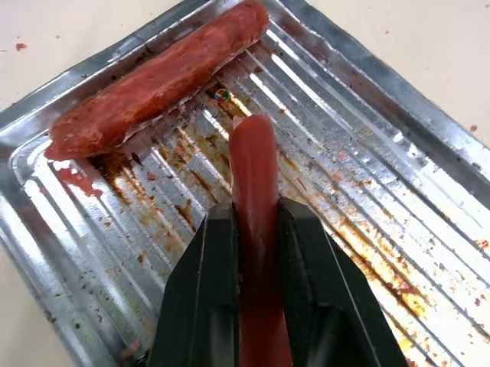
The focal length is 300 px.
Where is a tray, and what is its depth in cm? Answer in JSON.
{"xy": [393, 176], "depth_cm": 11.6}
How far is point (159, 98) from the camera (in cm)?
10.8
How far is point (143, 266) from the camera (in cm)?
10.3
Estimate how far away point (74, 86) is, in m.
0.114
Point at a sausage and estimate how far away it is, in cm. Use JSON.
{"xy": [108, 118], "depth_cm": 10.2}
